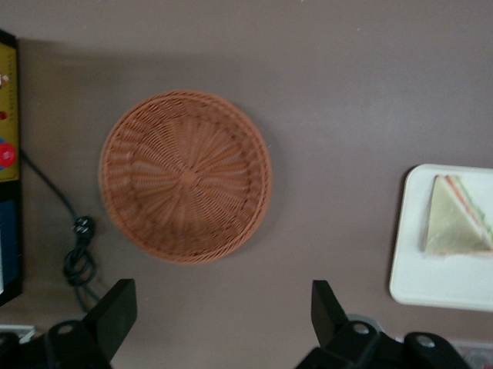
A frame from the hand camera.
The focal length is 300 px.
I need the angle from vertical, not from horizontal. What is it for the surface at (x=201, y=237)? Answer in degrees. 54°.
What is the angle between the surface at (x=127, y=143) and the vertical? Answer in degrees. 36°.
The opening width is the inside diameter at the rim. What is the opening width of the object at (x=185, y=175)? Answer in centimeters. 28 centimeters.
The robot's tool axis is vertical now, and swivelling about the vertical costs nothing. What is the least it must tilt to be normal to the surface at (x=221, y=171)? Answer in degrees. 4°.
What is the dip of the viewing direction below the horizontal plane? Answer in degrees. 83°.
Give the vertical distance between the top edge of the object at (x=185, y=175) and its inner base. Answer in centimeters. 5 centimeters.
